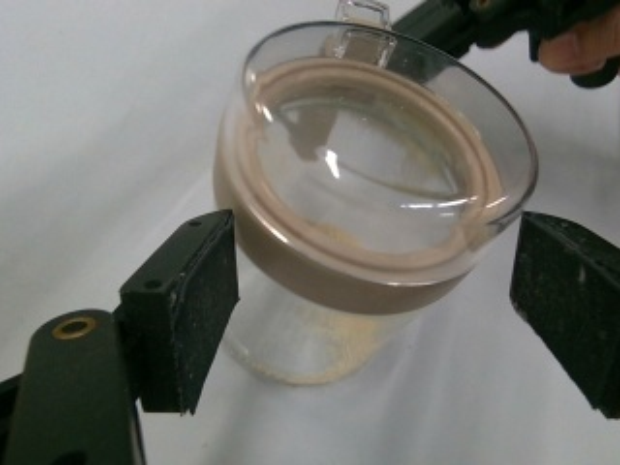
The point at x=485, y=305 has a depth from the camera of 20.8 cm.
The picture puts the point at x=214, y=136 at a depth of 22.6 cm.
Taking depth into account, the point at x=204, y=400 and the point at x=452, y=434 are 10.1 cm apart.
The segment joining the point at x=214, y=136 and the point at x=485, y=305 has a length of 16.6 cm.
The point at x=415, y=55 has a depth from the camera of 13.9 cm.
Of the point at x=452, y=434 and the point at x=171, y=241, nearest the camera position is the point at x=171, y=241.
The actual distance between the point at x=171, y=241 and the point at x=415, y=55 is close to 10.3 cm.
